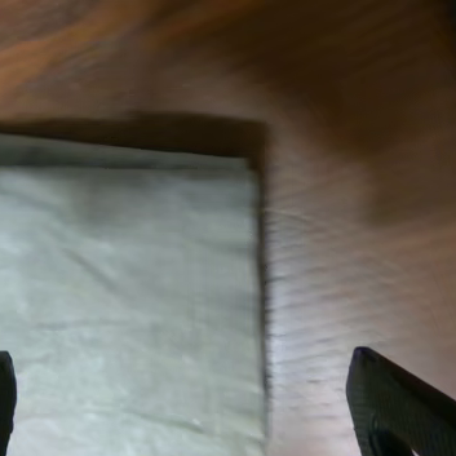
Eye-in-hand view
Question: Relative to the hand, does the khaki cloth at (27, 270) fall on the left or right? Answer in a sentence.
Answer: For the khaki cloth at (27, 270), it's left.

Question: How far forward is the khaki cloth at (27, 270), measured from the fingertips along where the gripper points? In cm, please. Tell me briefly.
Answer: Roughly 6.2 centimetres ahead of the tips.

